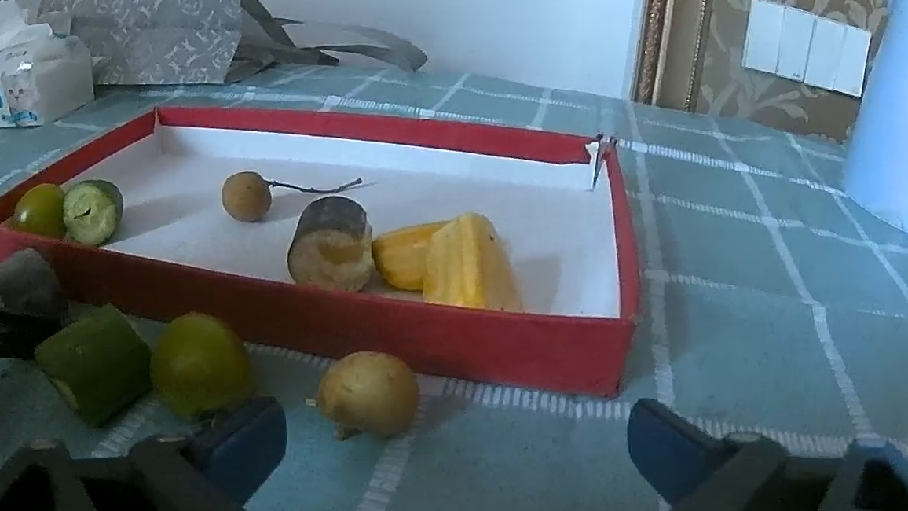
To bring the green round fruit at (200,363) to the small yellow-brown fruit at (369,393), should the robot move it toward the left or the right side of the image?
Right

If the robot picked up the small yellow-brown fruit at (369,393), would it need to carry it left or right to reach the green chunk?
Left

I'm curious, is the small yellow-brown fruit at (369,393) narrower than 7 cm?
Yes

